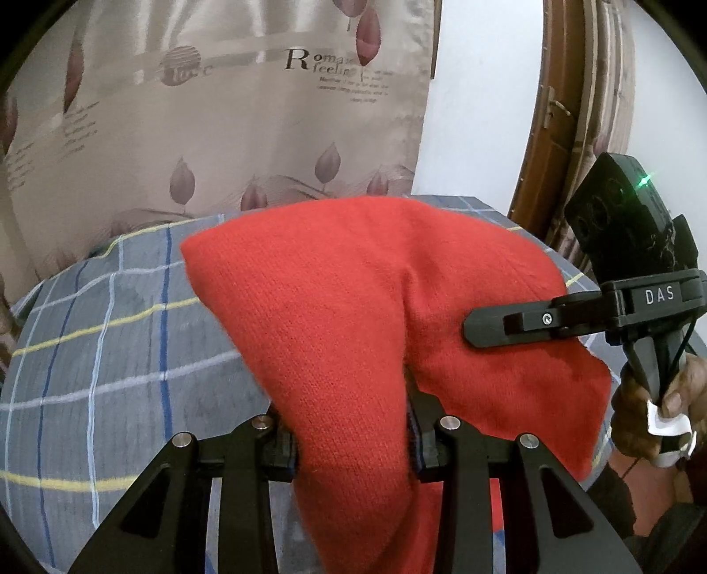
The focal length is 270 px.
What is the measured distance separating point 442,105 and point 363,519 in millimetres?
732

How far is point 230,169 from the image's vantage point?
1.380 feet

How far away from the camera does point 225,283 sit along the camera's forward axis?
0.080 meters

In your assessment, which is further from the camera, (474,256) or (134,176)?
(134,176)

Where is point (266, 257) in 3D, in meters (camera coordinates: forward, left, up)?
(0.084, 0.028, 0.013)

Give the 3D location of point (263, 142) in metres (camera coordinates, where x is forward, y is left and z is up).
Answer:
(0.410, 0.163, 0.278)

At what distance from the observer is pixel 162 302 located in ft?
0.936

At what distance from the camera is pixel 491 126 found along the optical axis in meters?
0.606

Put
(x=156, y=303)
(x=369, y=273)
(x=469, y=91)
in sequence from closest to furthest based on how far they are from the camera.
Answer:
(x=369, y=273) < (x=156, y=303) < (x=469, y=91)

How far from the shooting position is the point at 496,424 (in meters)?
0.114

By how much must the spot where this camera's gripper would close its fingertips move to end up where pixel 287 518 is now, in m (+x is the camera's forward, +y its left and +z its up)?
(0.005, 0.045, -0.115)

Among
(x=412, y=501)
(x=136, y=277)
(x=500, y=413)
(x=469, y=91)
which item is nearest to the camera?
(x=412, y=501)

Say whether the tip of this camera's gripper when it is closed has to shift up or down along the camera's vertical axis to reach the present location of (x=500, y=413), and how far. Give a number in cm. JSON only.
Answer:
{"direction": "down", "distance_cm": 2.3}

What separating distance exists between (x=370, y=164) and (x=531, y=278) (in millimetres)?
506

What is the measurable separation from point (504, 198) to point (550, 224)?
497 mm

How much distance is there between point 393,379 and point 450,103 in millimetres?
707

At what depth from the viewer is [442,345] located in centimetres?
11.7

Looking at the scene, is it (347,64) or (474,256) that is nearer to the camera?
(474,256)

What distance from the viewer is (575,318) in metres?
0.084

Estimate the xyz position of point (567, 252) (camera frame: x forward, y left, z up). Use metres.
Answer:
(0.997, -1.020, 0.221)

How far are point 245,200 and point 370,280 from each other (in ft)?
1.563

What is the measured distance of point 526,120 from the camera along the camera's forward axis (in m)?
0.638

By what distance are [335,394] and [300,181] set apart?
1.658ft

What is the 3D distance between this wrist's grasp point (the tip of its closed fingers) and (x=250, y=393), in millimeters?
132

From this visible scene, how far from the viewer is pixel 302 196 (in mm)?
519

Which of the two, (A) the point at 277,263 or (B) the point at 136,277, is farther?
(B) the point at 136,277

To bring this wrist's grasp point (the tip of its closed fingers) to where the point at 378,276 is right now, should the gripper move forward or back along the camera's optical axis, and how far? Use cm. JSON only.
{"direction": "back", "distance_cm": 3.5}
